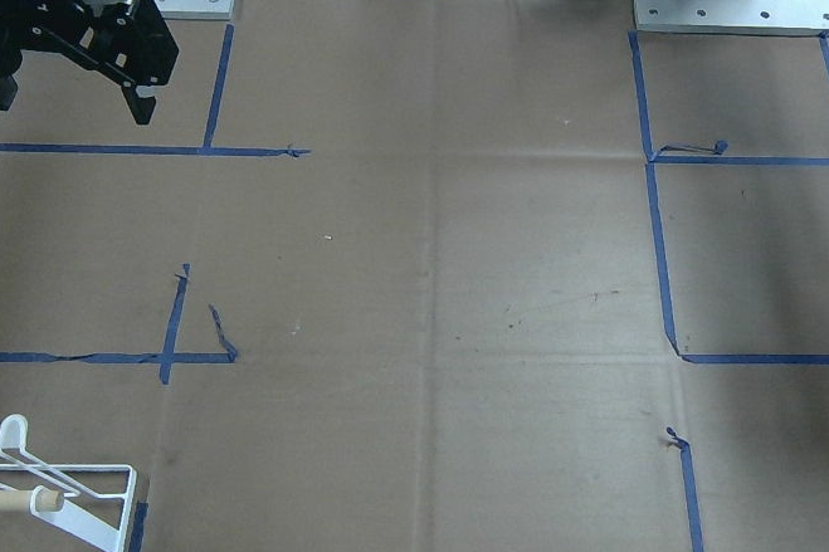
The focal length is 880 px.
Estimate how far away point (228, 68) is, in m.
1.025
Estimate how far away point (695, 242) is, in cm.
93.5
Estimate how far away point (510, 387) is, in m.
0.843
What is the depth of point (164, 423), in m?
0.808
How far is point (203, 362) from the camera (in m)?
0.839
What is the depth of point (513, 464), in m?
0.804
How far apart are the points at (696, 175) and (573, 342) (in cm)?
25.3
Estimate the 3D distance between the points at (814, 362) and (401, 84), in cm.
54.0
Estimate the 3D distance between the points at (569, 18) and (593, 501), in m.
0.584
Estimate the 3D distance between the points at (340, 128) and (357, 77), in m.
0.079
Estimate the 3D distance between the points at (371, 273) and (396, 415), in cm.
15.3
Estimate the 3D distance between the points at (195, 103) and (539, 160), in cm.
39.4
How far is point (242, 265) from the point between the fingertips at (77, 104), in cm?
34.1
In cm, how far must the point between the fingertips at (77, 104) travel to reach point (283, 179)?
37.4
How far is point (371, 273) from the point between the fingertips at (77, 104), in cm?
37.6
